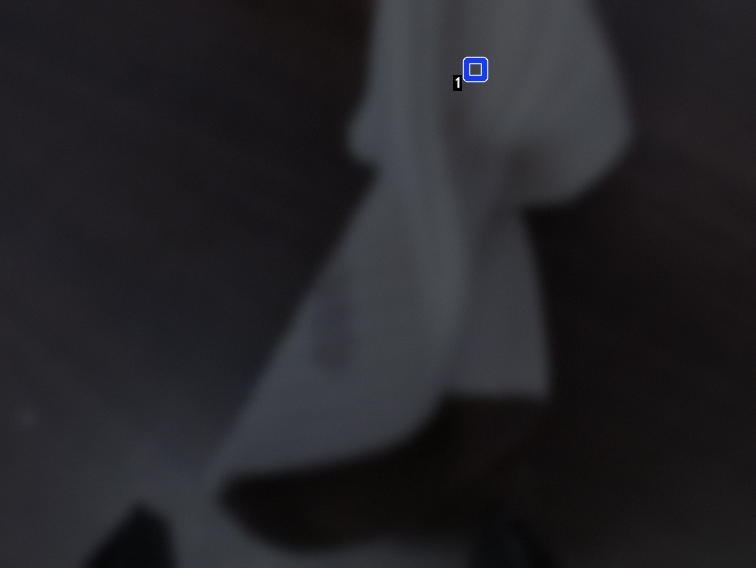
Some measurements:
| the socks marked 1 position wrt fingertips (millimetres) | right by 17, up by 77, forward by 0 |
